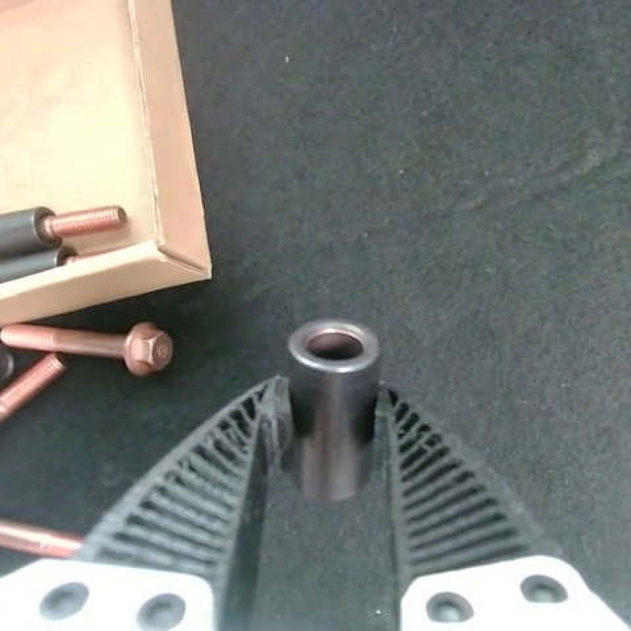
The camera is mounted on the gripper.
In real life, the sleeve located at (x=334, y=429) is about 4.1cm long.
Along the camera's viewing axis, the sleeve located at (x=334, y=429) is 12.6cm out.
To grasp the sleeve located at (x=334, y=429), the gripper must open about 1.8cm.
